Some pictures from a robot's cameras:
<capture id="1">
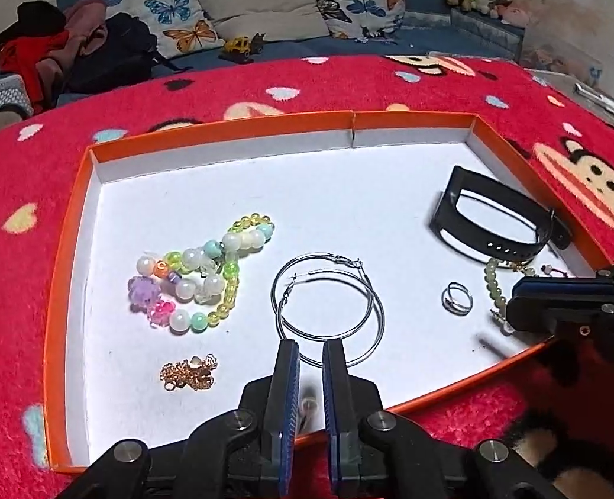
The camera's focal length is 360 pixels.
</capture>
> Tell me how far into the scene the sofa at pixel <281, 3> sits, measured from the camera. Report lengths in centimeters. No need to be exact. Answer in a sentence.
In camera coordinates, the sofa at pixel <281, 3> has a depth of 142 centimeters.
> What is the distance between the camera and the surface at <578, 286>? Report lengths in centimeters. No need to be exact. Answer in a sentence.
Measured from the camera, the surface at <578, 286> is 13 centimeters away.
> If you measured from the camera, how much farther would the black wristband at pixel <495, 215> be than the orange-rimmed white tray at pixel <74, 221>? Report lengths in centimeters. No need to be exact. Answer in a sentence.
The additional distance from the camera to the black wristband at pixel <495, 215>, beyond the orange-rimmed white tray at pixel <74, 221>, is 6 centimeters.
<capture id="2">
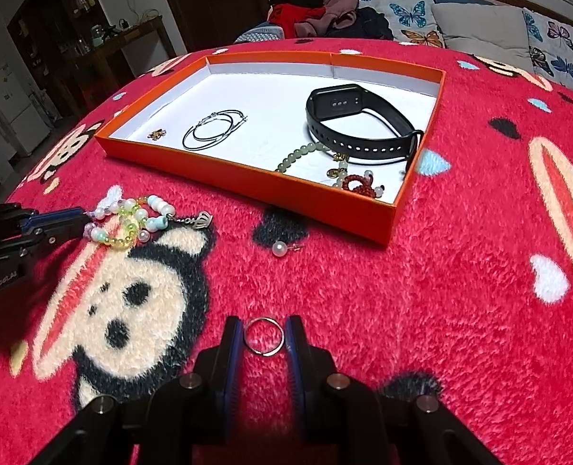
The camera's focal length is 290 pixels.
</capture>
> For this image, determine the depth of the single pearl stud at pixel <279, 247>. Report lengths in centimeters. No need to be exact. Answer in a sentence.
The distance between the camera and the single pearl stud at pixel <279, 247> comes out to 15 centimeters.
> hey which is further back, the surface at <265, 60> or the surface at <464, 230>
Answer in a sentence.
Out of the surface at <265, 60> and the surface at <464, 230>, the one further from the camera is the surface at <265, 60>.
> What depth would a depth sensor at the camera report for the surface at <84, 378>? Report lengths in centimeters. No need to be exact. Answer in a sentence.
Seen from the camera, the surface at <84, 378> lies at a depth of 12 centimeters.
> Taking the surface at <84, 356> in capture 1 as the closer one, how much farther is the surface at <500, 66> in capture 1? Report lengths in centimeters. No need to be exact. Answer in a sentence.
The surface at <500, 66> in capture 1 is farther from the camera than the surface at <84, 356> in capture 1 by 35 centimeters.
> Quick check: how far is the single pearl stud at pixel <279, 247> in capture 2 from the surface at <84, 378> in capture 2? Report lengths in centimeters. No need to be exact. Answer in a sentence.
The straight-line distance between the single pearl stud at pixel <279, 247> in capture 2 and the surface at <84, 378> in capture 2 is 13 centimeters.
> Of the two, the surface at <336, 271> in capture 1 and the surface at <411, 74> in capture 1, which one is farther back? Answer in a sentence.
Out of the surface at <336, 271> in capture 1 and the surface at <411, 74> in capture 1, the one further from the camera is the surface at <411, 74> in capture 1.
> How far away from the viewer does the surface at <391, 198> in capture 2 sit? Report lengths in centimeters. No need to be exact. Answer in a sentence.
The z-distance from the camera to the surface at <391, 198> in capture 2 is 16 centimeters.
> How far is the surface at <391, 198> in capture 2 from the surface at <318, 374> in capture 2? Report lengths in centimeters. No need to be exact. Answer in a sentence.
The segment joining the surface at <391, 198> in capture 2 and the surface at <318, 374> in capture 2 has a length of 11 centimeters.
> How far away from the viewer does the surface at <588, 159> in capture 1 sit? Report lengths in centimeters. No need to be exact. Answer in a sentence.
The photo places the surface at <588, 159> in capture 1 at a depth of 32 centimeters.
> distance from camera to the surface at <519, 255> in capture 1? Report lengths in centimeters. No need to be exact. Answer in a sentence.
Judging by eye, the surface at <519, 255> in capture 1 is 19 centimeters from the camera.
